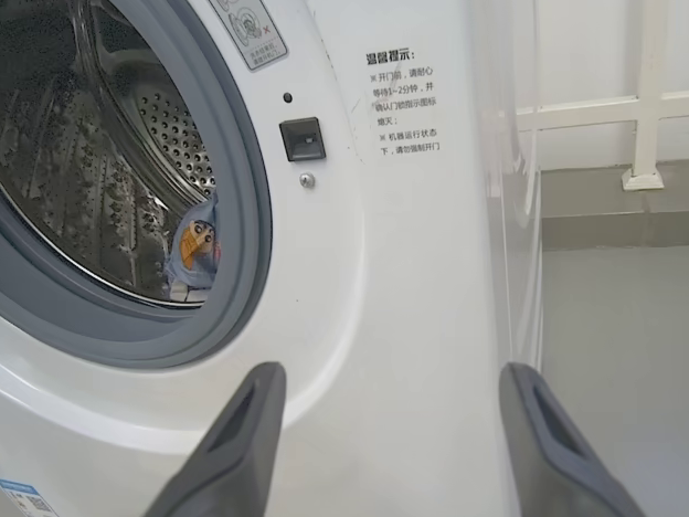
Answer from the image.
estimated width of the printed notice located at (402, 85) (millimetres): 30
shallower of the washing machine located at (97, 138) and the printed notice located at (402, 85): printed notice
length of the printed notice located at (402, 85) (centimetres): 4
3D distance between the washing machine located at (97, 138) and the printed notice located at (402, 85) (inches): 21
